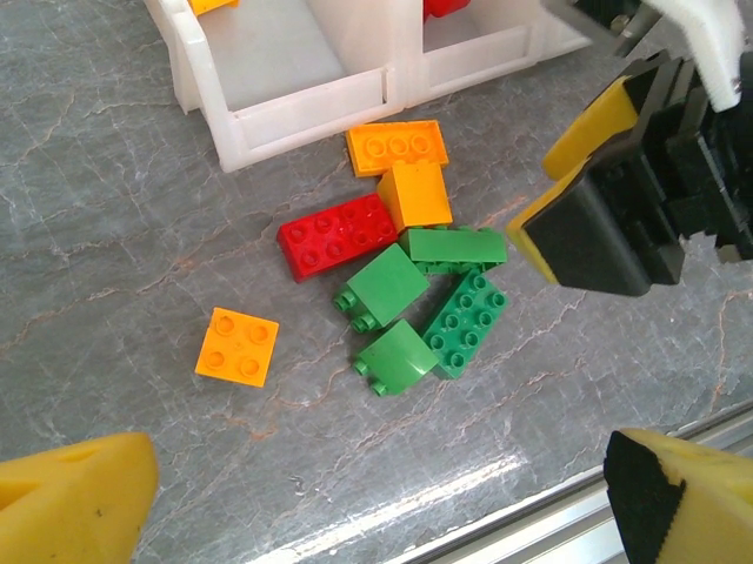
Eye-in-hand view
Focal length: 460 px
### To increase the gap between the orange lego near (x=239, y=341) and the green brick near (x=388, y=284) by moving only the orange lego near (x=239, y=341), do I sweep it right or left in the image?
left

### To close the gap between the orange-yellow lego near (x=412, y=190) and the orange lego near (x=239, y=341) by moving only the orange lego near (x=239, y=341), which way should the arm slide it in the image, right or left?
right

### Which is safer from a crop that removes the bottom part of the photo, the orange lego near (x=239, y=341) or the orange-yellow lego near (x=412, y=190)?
the orange-yellow lego

